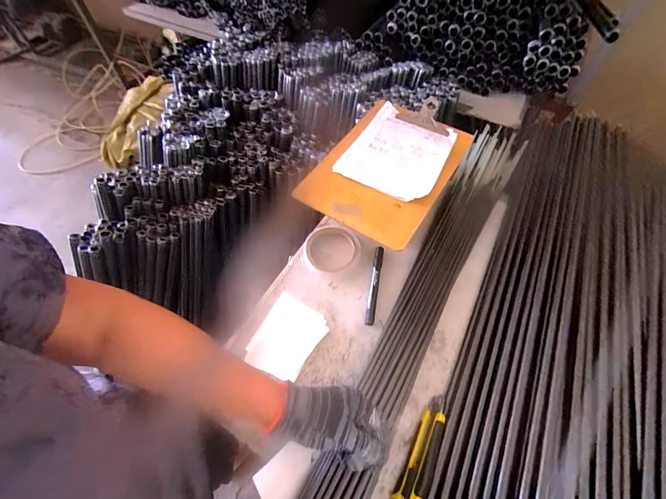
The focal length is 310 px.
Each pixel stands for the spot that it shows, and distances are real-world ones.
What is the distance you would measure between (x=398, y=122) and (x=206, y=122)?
0.49 meters

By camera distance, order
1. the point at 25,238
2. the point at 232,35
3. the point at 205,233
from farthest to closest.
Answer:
the point at 232,35 → the point at 205,233 → the point at 25,238

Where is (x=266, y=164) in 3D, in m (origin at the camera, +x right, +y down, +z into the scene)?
(-0.164, -0.209, 0.769)

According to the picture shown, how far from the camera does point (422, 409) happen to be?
43.8 cm

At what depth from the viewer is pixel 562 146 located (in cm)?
68.1

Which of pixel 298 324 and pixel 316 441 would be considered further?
pixel 298 324

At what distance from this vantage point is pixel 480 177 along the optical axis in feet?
2.06

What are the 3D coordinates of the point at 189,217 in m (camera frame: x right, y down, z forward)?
(-0.305, -0.069, 0.667)

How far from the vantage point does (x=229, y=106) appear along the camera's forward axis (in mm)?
828

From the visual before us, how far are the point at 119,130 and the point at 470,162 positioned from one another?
5.174 feet

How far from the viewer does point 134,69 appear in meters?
1.77

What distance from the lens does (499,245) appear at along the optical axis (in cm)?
56.2

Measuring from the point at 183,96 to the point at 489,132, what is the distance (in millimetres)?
772

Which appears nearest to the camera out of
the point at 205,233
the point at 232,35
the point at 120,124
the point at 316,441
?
the point at 316,441

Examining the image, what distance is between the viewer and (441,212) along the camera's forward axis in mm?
572

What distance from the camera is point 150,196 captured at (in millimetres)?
671

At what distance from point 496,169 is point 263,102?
597mm

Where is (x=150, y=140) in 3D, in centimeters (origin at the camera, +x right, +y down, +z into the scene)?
(-44.6, -26.8, 76.9)

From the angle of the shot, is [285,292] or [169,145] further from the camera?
[169,145]

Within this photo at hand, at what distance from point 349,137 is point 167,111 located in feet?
1.79

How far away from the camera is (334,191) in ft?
1.59

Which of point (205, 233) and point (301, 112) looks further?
point (301, 112)

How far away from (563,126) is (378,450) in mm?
774
